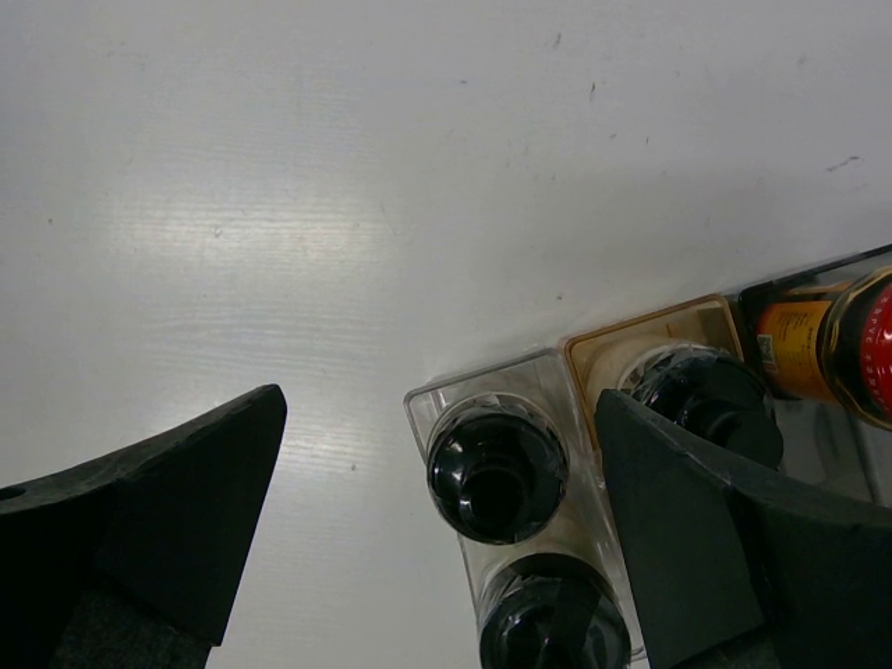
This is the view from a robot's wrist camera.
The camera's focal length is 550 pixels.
1. Is the red-capped bottle seen at column 836, row 340 leftward or rightward of the gripper? Answer in a sentence.
To center on the red-capped bottle seen at column 836, row 340, the arm must translate right.
2. What's the approach-axis offset to the red-capped bottle seen at column 836, row 340 from the fingertips in mm? Answer in a sentence.
In the pointing direction, the distance still to close between the jaws and the red-capped bottle seen at column 836, row 340 is 49 mm.
